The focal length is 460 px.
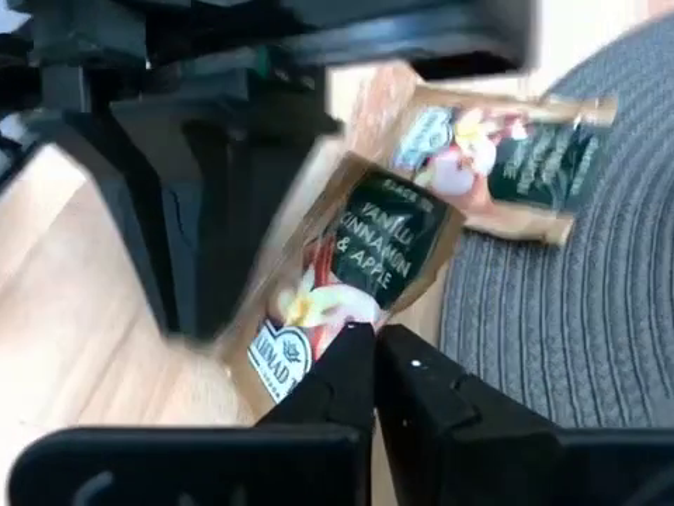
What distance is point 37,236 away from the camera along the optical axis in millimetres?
190

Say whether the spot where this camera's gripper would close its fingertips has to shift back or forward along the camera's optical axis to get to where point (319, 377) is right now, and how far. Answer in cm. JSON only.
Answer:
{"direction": "back", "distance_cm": 3.4}

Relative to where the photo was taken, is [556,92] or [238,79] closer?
[238,79]

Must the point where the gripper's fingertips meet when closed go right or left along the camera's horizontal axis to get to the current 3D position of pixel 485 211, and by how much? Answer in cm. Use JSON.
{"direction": "right", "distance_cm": 4.0}

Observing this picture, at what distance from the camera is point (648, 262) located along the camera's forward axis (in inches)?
5.10

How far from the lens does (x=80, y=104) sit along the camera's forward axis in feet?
0.41

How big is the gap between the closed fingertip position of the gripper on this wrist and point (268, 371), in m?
0.04

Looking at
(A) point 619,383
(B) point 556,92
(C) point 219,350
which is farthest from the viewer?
(B) point 556,92

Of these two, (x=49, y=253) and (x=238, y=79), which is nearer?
(x=238, y=79)

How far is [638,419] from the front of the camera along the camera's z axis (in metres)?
0.11

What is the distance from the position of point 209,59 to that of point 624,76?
15.2 centimetres

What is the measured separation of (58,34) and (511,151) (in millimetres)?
140

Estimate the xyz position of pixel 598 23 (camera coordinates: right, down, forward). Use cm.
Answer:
(11.3, -9.9, 20.0)

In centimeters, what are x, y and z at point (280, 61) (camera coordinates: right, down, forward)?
(-1.4, -4.9, 11.7)

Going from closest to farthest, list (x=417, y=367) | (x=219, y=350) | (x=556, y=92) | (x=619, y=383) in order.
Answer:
(x=417, y=367) < (x=619, y=383) < (x=219, y=350) < (x=556, y=92)

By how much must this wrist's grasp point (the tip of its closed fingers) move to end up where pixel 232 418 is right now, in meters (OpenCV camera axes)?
(-0.037, 0.027, 0.018)

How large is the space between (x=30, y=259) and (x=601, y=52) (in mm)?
244

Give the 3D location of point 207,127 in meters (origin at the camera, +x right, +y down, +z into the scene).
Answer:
(-0.036, -0.035, 0.126)

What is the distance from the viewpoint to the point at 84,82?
4.81 inches

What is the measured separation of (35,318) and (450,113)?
0.571 feet

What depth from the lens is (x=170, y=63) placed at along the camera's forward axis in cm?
11.6

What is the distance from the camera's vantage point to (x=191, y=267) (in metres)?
0.14

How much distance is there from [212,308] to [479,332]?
0.08 metres

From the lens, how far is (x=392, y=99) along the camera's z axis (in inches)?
7.76

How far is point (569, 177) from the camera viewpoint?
0.15 metres

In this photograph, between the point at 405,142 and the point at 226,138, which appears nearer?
the point at 226,138

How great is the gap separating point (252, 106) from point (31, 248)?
128mm
